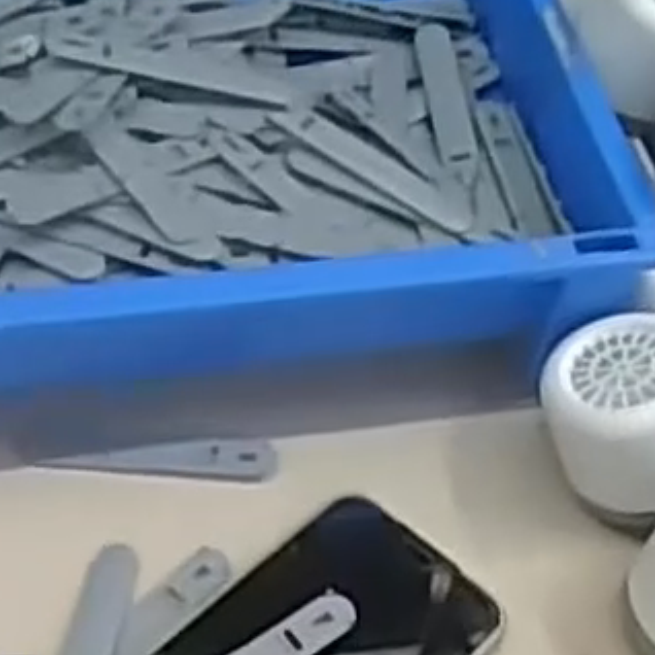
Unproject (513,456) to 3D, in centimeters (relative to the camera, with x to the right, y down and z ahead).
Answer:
(6.9, 4.8, 51.0)

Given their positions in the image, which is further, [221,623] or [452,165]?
[452,165]

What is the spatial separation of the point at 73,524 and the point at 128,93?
0.524 ft

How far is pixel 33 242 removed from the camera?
46.8 cm

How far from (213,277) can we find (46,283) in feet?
0.193

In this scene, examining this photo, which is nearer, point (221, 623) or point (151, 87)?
point (221, 623)

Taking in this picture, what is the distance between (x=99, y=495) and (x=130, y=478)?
0.51 inches

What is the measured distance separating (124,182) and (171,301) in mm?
48

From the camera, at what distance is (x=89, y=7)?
526 mm

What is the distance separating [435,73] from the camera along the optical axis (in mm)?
572

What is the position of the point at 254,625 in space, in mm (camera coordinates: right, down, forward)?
(-24, 97, 443)

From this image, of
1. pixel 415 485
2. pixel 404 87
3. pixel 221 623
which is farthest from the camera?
pixel 404 87

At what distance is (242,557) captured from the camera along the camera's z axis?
1.543ft

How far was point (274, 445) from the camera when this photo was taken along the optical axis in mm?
502

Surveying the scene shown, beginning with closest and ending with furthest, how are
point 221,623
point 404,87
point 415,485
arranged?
point 221,623, point 415,485, point 404,87

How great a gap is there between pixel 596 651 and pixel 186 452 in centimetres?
15.9

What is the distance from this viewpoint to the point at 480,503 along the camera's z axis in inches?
19.51

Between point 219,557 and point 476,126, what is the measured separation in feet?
0.677

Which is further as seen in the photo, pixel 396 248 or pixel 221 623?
pixel 396 248

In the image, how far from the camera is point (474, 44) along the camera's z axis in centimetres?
59.4

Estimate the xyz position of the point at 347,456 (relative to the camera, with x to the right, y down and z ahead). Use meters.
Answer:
(0.007, 0.047, 0.500)

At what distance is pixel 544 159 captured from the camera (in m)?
0.543

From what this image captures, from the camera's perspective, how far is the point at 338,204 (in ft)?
1.658
